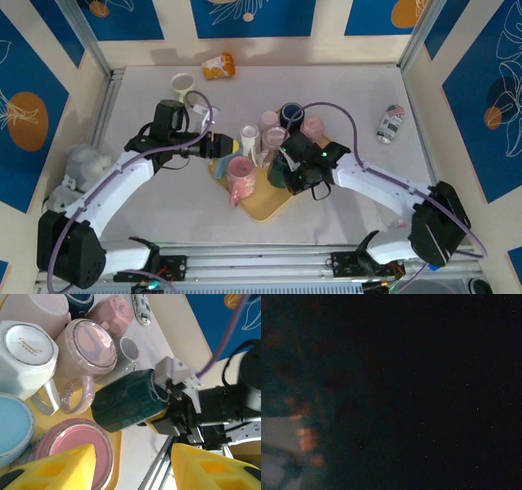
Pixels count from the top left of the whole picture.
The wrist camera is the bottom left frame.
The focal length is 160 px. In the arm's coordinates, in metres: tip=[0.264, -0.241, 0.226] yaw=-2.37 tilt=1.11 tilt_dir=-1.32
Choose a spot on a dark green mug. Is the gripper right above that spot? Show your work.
Dark green mug: at (126, 398)
Going straight down, the gripper lands at: (31, 462)
Offset right in the picture ≈ 0.075 m
Offset up in the picture ≈ 0.084 m
Picture right, in the arm's axes = (cos(yaw), sin(yaw)) = (cos(-2.37), sin(-2.37)) = (-0.717, -0.697)
Picture up, in the arm's axes = (-sin(yaw), cos(yaw)) = (0.697, -0.717)
Move = offset right · picture right + offset up · picture up = 0.075 · (-0.717, -0.697) + 0.084 · (0.697, -0.717) = (0.005, -0.113) m
Goal = tip + move = (0.264, -0.241) + (0.005, -0.113) = (0.269, -0.354) m
Length of the move = √(0.005² + (-0.113)²) = 0.113 m
Lined up (within 0.02 m)? 0.113 ≥ 0.02, so no
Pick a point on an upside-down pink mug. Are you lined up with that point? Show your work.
Upside-down pink mug: at (91, 341)
Going straight down, the gripper lands at: (31, 462)
Offset right in the picture ≈ 0.010 m
Offset up in the picture ≈ 0.151 m
Picture right, in the arm's axes = (cos(yaw), sin(yaw)) = (cos(-2.37), sin(-2.37)) = (-0.717, -0.697)
Picture up, in the arm's axes = (-sin(yaw), cos(yaw)) = (0.697, -0.717)
Move = offset right · picture right + offset up · picture up = 0.010 · (-0.717, -0.697) + 0.151 · (0.697, -0.717) = (0.098, -0.115) m
Goal = tip + move = (0.264, -0.241) + (0.098, -0.115) = (0.362, -0.356) m
Length of the move = √(0.098² + (-0.115)²) = 0.151 m
Lined up (within 0.02 m)? 0.151 ≥ 0.02, so no
